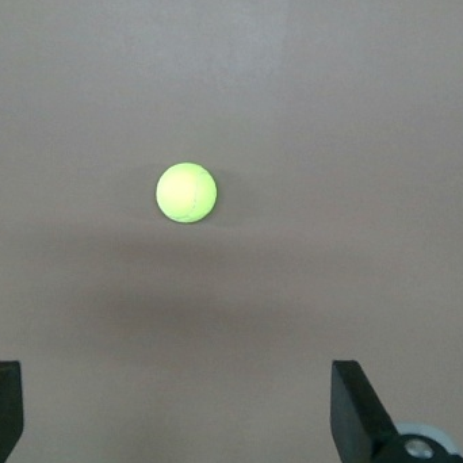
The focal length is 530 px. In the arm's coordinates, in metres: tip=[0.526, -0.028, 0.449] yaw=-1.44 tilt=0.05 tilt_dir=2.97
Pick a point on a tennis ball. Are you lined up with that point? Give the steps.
Tennis ball: pixel (187, 186)
Spot straight below the gripper: (207, 177)
Offset right in the image: about -0.021 m
Offset up in the image: about -0.007 m
Image right, in the arm's axes = (cos(yaw), sin(yaw)) = (cos(-1.44), sin(-1.44)) = (0.130, -0.991)
Image up, in the arm's axes = (-sin(yaw), cos(yaw)) = (0.991, 0.130)
Move = offset right * image right + offset up * image up = -0.021 * (0.130, -0.991) + (-0.007) * (0.991, 0.130) = (-0.010, 0.020) m
New position = tip + move = (0.526, -0.028) + (-0.010, 0.020) = (0.516, -0.008) m
Length of the move = sqrt((-0.010)^2 + 0.020^2) = 0.022 m
Lined up (within 0.02 m)? 0.022 >= 0.02, so no
